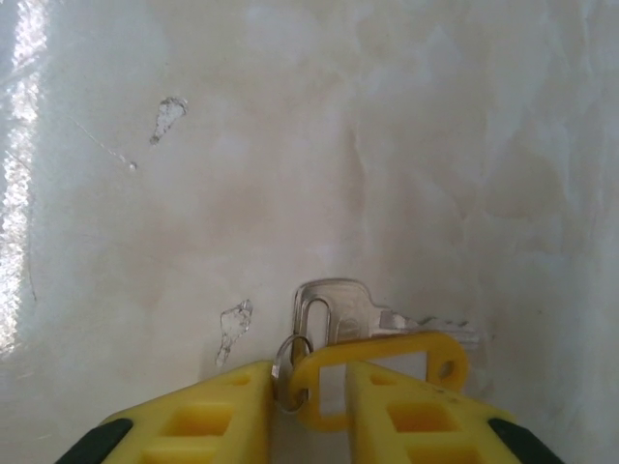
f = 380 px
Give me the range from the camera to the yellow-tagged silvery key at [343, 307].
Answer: 9.8 centimetres, roughly.
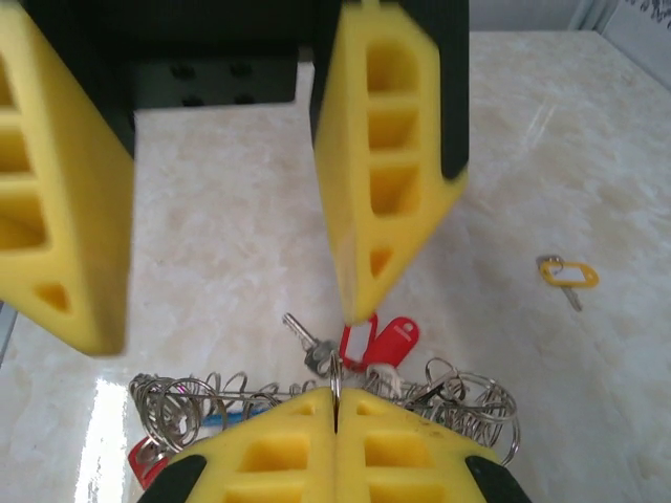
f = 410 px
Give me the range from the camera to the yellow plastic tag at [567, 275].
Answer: 32.5 centimetres, roughly.
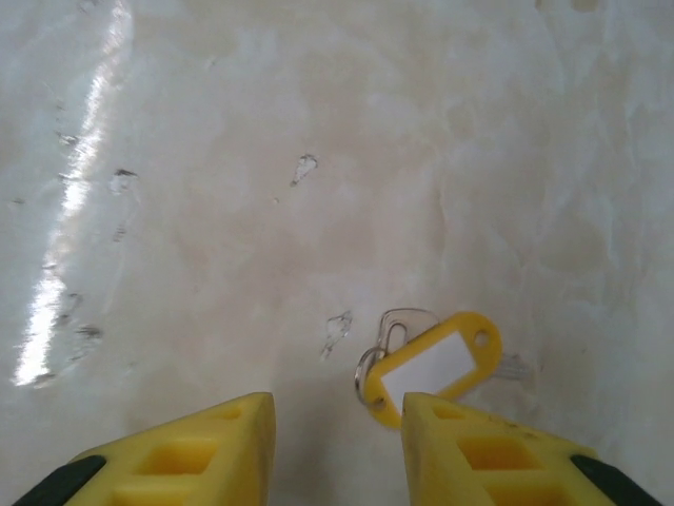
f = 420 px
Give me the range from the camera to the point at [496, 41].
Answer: 14.5 centimetres, roughly.
